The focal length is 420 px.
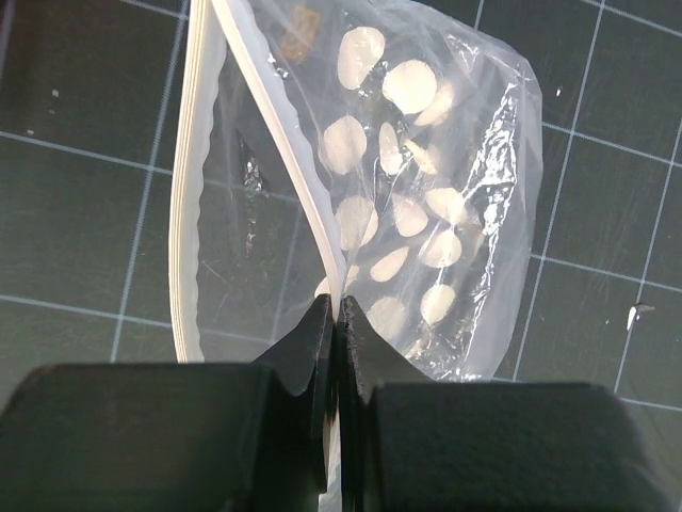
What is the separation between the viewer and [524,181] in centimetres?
34.1

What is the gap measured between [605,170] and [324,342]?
0.360 m

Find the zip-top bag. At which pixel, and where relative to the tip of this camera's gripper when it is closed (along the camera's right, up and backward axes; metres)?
(469,160), offset (0.099, 0.090, -0.167)

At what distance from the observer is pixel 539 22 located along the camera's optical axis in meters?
0.336

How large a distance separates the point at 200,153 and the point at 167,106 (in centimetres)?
4.1

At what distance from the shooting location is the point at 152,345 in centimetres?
30.1

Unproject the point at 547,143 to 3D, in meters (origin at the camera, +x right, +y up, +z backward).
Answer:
(0.170, 0.093, -0.345)

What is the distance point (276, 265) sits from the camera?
1.027ft

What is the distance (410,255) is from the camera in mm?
311

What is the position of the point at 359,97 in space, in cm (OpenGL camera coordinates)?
(1.2, 11.6, -30.6)

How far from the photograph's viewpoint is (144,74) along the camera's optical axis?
287 millimetres

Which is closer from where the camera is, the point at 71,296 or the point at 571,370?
the point at 71,296

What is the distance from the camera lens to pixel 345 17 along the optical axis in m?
0.297

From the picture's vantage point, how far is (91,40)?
0.916 ft

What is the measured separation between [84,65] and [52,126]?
0.046 metres

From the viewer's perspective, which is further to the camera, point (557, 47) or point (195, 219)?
point (557, 47)

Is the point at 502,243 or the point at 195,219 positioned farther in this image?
the point at 502,243

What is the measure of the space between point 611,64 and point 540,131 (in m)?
0.088
